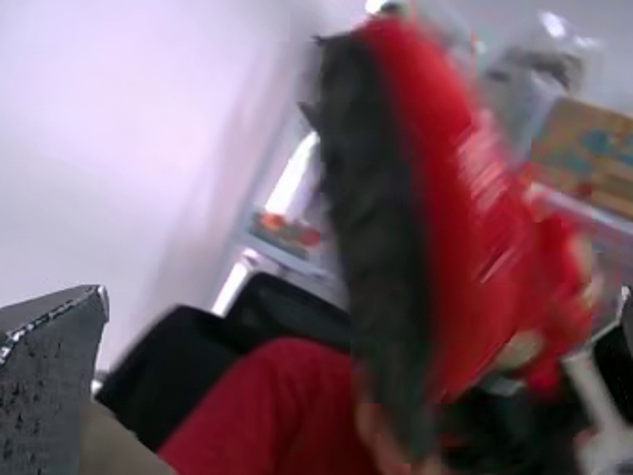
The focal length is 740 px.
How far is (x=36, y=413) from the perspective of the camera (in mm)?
78

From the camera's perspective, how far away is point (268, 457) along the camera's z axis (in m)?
1.074

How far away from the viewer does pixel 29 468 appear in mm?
76

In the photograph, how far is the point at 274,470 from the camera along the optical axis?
1090 millimetres

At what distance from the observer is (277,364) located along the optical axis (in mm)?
1114

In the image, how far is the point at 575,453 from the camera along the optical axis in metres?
0.308

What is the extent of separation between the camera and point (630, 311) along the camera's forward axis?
0.107 m

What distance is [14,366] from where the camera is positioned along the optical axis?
7.3 centimetres

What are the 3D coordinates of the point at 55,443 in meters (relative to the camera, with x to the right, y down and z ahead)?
(-0.030, 0.024, 0.084)

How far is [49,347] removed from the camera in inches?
3.28
